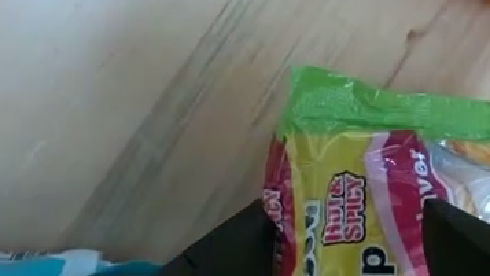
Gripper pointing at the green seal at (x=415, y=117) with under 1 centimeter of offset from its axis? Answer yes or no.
no
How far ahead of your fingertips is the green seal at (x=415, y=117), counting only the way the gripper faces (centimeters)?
2.4
